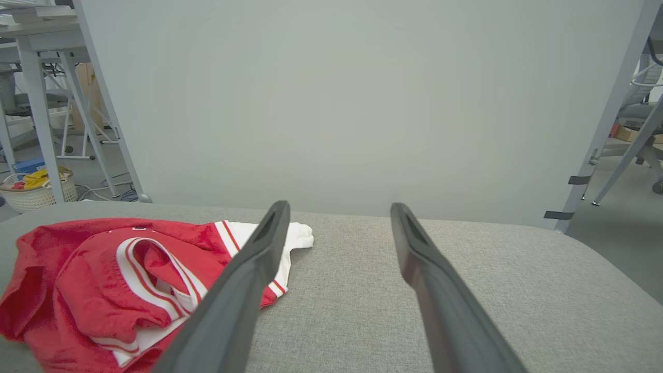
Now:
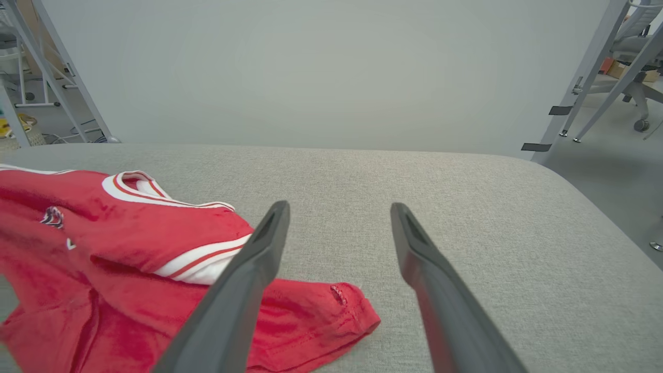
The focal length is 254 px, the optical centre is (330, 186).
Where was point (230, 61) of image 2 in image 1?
[263, 132]
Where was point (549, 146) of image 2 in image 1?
[571, 214]
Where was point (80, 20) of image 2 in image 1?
[133, 92]
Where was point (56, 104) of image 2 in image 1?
[91, 158]
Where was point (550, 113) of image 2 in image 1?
[569, 182]
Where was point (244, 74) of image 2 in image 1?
[274, 143]
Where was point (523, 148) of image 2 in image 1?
[545, 216]
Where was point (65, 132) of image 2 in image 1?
[96, 185]
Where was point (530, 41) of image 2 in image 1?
[542, 117]
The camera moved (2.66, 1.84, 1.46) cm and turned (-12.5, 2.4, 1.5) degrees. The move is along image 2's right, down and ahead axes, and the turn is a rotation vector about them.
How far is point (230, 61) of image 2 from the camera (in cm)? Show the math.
In image 1: (263, 132)
Lens distortion: small
Without the rotation = (263, 132) rotated by (12.5, -2.4, -1.5) degrees = (244, 71)
Disparity in x = 244 − 230 = 14 px
Pixels from centre = 244 − 330 = -86 px
Depth = (focal length × move right − pixels from centre × move ahead) ÷ disparity = (254 × 2.66 − (-86) × 1.46) ÷ 14 = (675.64 − (-125.56)) ÷ 14 = 801.2 ÷ 14 = 57.2 cm
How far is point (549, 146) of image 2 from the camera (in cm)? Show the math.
In image 1: (571, 214)
Lens distortion: too large to triangulate
Depth ≈ 60.3 cm
